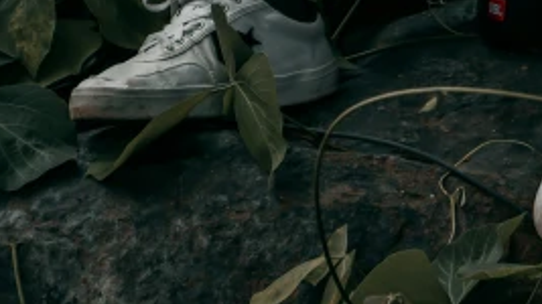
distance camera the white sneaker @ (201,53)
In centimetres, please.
268.5 centimetres
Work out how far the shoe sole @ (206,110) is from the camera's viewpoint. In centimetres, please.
272.5 centimetres
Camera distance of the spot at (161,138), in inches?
107.4 inches
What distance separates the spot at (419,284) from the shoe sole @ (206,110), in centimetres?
38.9 centimetres
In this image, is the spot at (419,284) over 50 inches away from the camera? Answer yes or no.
Yes
